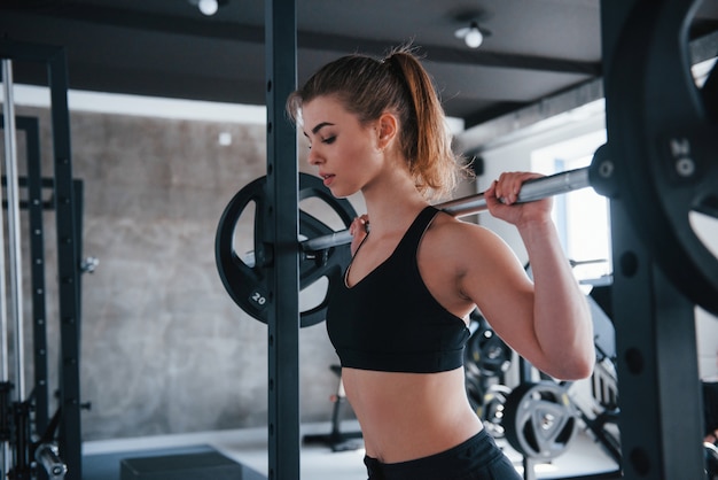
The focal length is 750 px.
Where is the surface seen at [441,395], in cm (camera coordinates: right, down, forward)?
(14, 26, 124)

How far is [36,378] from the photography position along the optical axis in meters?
3.77

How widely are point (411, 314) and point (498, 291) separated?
0.51ft

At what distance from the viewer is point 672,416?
2.22ft

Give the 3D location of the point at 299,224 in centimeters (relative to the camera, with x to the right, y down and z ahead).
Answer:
(-14, -4, 177)

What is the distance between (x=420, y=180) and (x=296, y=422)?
0.53 meters

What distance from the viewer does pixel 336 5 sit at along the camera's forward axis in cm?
474

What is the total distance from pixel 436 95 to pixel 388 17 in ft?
12.0

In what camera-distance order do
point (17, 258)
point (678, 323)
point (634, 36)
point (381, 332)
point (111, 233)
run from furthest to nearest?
point (111, 233) → point (17, 258) → point (381, 332) → point (678, 323) → point (634, 36)

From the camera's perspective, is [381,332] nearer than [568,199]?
Yes

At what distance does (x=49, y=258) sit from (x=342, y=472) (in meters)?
3.14

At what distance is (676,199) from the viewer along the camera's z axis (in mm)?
554

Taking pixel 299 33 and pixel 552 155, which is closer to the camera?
pixel 299 33

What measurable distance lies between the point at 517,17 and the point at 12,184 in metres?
3.35

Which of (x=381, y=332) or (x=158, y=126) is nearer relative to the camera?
(x=381, y=332)

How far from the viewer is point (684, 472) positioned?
2.20ft

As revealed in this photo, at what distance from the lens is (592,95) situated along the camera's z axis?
5961 millimetres

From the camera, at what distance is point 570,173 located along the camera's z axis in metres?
0.86

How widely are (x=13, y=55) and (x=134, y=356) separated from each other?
4166 millimetres

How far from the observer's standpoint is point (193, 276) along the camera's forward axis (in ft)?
23.1

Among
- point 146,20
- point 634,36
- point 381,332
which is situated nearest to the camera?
point 634,36

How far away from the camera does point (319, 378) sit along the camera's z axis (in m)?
7.38

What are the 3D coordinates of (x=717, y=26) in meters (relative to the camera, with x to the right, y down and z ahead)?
(2.44, -1.45, 5.12)
